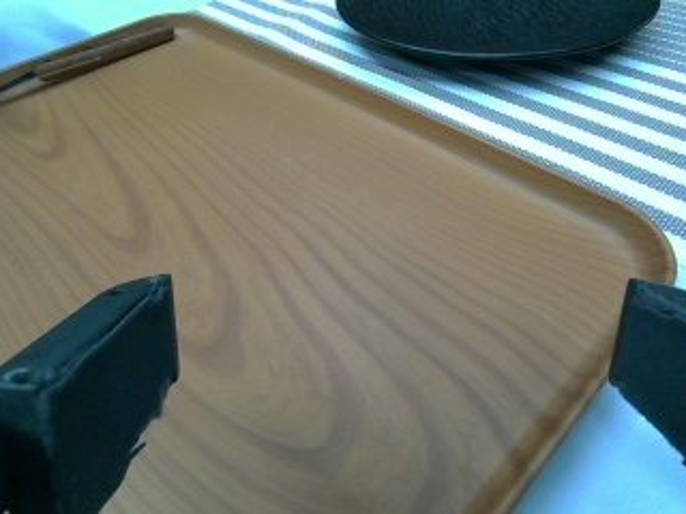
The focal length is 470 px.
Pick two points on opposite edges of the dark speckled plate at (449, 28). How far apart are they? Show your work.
Actual size: about 16.1 cm
Opposite edges: (359, 29), (635, 29)
Apparent size = 635 - 359 = 276 px
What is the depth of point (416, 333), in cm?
15.8
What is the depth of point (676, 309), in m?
0.076
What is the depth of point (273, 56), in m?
0.296
